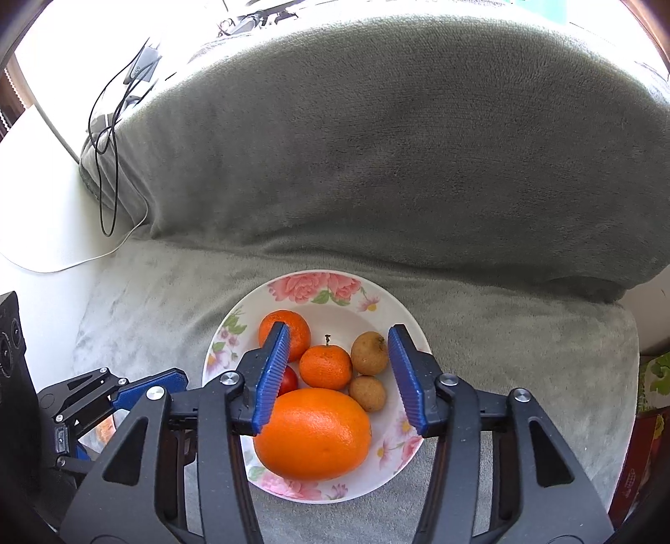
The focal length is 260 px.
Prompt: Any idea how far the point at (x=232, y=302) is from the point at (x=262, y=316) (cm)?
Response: 5.7 centimeters

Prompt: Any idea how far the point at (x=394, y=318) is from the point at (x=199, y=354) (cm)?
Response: 19.4 centimeters

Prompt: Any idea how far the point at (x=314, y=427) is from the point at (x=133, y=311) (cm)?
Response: 33.0 centimeters

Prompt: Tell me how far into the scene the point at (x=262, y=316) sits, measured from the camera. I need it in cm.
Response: 20.7 centimeters

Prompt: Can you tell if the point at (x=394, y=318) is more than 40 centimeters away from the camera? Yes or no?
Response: No

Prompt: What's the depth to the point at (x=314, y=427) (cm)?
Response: 11.6 centimeters

